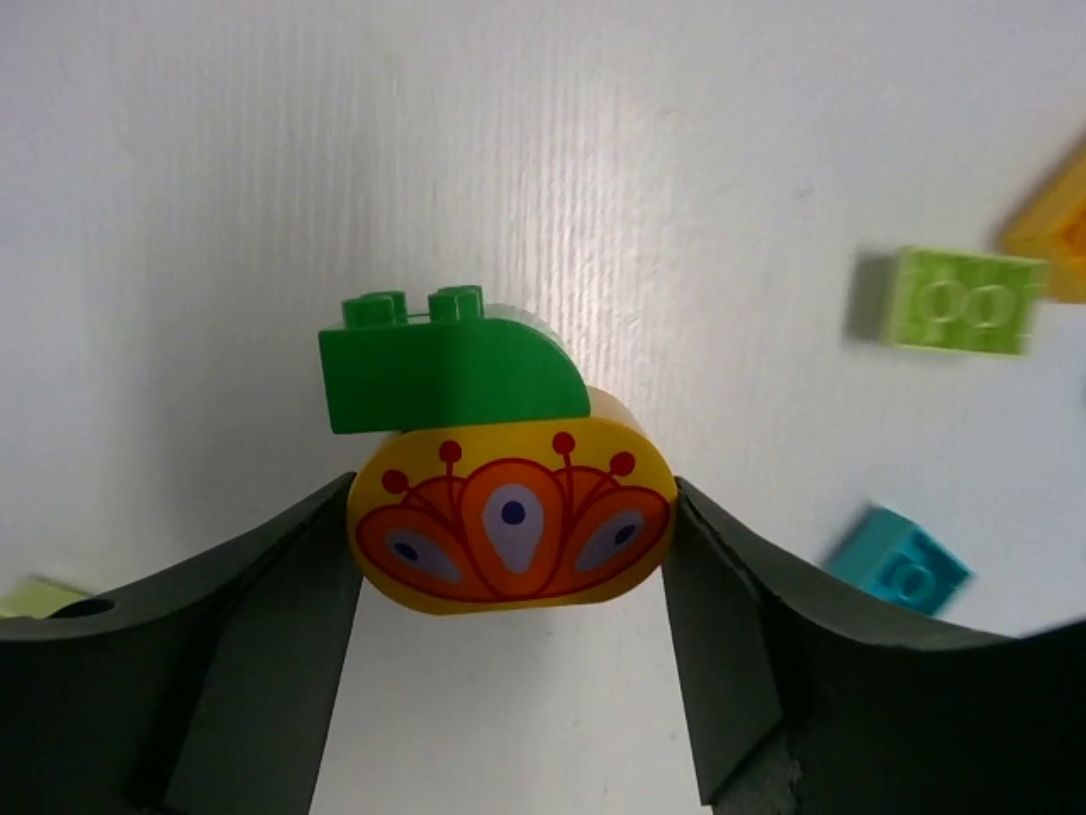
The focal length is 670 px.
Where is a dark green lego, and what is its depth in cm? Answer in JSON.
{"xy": [445, 377], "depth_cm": 11.8}
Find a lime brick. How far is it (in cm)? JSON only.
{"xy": [962, 301], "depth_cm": 21.0}
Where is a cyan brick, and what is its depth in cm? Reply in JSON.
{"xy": [900, 566], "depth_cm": 22.7}
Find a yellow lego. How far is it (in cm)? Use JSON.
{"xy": [509, 530], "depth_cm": 12.5}
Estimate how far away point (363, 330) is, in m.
0.117
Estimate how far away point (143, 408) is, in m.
0.204
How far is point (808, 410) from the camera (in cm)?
23.2
